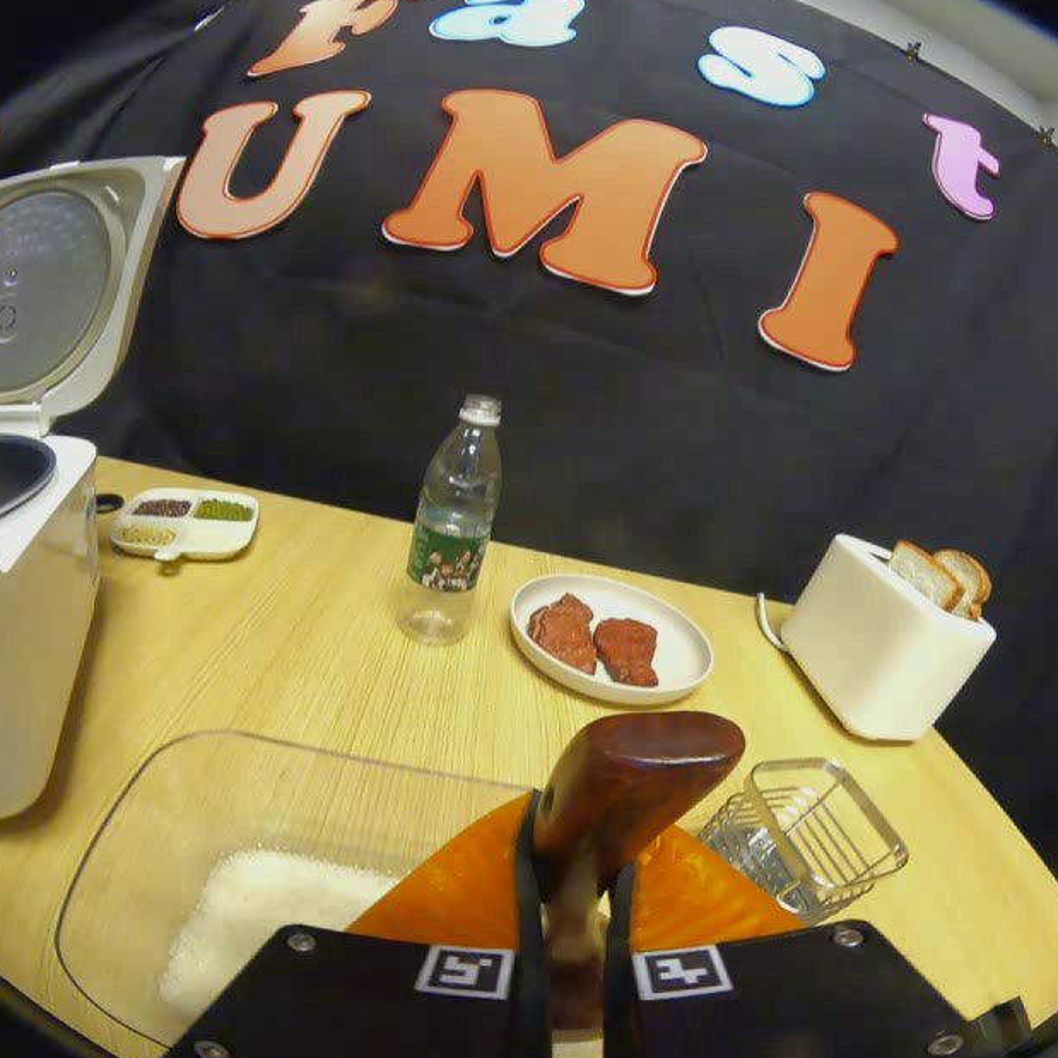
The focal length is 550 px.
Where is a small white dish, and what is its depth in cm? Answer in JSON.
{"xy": [612, 599], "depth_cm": 59.4}
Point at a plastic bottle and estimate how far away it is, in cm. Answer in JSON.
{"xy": [462, 487], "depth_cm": 40.8}
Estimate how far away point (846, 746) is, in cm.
44.2
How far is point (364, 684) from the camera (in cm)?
38.5
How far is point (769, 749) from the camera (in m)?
0.420
